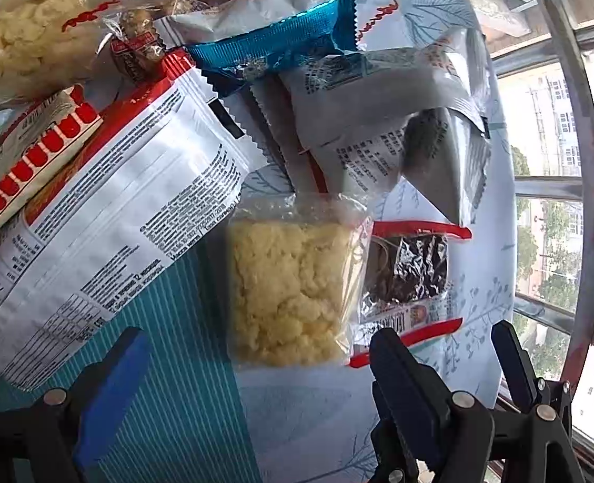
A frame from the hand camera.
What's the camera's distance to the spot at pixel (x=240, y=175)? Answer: around 4.9 inches
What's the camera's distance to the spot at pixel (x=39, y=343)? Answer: around 4.1 inches
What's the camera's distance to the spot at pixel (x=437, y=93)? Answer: around 3.8 inches
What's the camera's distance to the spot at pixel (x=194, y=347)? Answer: around 6.2 inches
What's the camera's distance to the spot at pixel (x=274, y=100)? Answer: around 5.1 inches
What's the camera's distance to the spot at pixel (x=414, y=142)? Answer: around 4.6 inches
